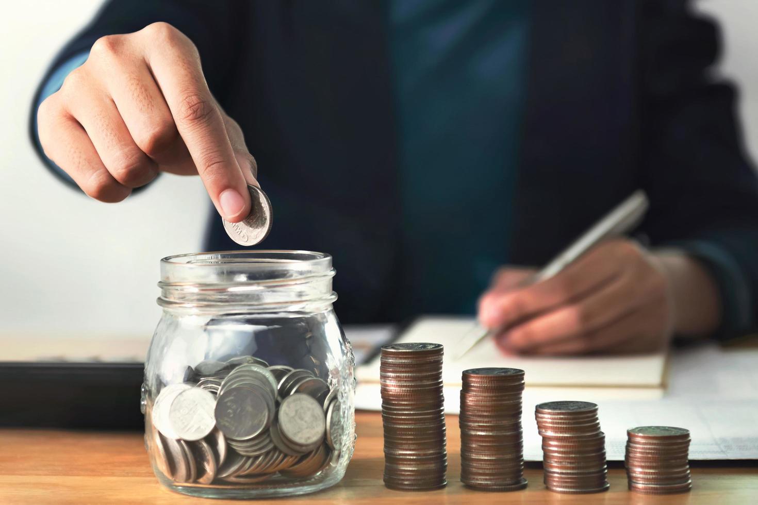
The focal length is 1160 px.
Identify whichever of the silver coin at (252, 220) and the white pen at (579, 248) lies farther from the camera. the white pen
